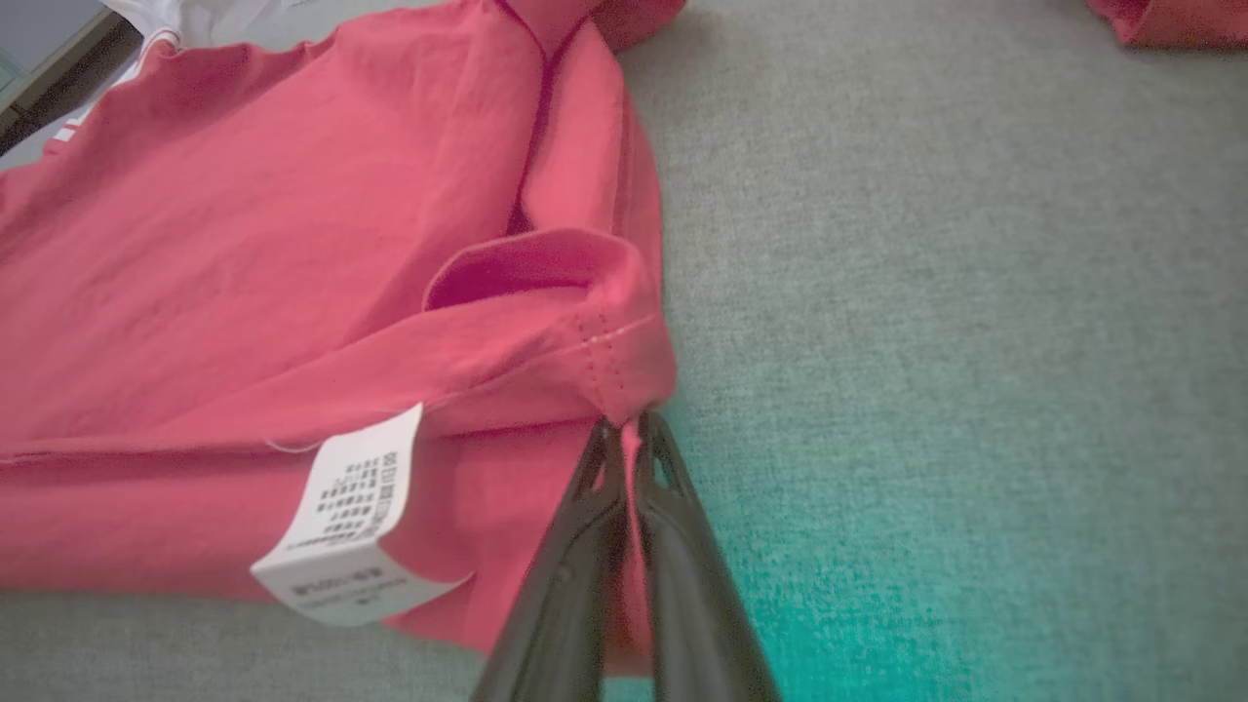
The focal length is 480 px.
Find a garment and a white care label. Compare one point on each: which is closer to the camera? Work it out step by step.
Garment: at (344, 250), depth ≈ 15.4 cm
White care label: at (327, 571), depth ≈ 8.5 cm
Depths: 8.5 < 15.4
Answer: white care label
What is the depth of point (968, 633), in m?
0.09
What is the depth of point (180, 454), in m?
0.12
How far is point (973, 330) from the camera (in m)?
0.10
